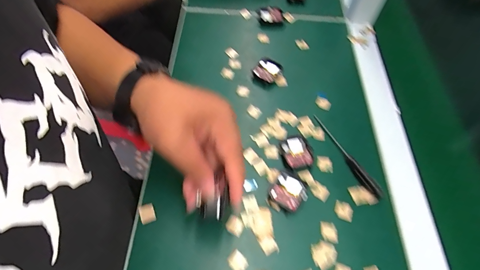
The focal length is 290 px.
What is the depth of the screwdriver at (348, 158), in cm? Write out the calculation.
Edge pixels: (313, 117), (382, 193)
True span across the line of sight ~ 13.2 cm
Apparent span = sqrt((382 - 313)**2 + (193 - 117)**2) = 103 px
Depth = focal length * true span / apparent span = 290 * 13.2 / 103 = 37.2 cm
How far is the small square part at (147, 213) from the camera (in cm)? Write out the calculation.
Edge pixels: (144, 204), (149, 223)
True span across the line of sight ~ 2.2 cm
Apparent span = sqrt((149 - 144)**2 + (223 - 204)**2) = 20 px
Depth = focal length * true span / apparent span = 290 * 2.2 / 20 = 31.9 cm
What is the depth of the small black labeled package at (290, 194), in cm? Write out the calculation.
Edge pixels: (276, 178), (306, 200)
True span across the line of sight ~ 4.4 cm
Apparent span = sqrt((306 - 276)**2 + (200 - 178)**2) = 37 px
Depth = focal length * true span / apparent span = 290 * 4.4 / 37 = 34.5 cm
